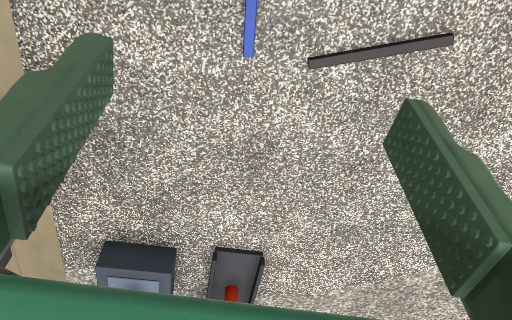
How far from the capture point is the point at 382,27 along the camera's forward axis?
0.483m

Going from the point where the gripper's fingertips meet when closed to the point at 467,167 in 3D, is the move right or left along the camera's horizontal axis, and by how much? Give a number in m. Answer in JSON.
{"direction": "right", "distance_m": 0.059}

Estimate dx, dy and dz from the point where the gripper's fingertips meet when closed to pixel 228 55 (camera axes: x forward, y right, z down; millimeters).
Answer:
(359, -37, -111)

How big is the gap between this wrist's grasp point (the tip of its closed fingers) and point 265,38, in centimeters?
36.9

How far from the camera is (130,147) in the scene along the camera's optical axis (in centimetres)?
59.1

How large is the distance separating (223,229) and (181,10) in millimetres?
383

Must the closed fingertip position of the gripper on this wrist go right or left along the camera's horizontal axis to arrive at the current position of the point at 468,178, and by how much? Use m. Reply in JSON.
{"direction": "right", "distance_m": 0.057}

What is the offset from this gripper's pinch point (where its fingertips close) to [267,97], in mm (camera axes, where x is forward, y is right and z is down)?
(396, 14, -63)

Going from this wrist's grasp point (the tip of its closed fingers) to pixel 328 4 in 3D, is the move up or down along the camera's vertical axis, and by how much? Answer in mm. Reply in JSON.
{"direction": "up", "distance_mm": 161}

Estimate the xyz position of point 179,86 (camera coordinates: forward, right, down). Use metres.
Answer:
(0.530, -0.103, -0.099)

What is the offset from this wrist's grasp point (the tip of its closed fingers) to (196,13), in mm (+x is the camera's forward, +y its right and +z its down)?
(327, -73, -152)

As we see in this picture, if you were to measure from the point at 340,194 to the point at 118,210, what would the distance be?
377 mm

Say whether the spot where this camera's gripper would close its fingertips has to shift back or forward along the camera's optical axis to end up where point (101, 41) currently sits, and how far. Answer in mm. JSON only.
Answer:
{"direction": "back", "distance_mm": 18}

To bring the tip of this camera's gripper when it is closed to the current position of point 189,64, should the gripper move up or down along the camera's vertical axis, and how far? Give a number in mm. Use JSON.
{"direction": "up", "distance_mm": 101}

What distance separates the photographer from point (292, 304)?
2.775 ft

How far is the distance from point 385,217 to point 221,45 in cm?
41.0

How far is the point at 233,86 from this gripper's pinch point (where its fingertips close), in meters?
0.395

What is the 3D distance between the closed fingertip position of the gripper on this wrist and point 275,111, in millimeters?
413

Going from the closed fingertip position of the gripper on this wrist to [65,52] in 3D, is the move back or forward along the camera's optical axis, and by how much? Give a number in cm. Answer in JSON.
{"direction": "back", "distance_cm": 2.9}

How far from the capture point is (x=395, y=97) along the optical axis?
0.542 metres
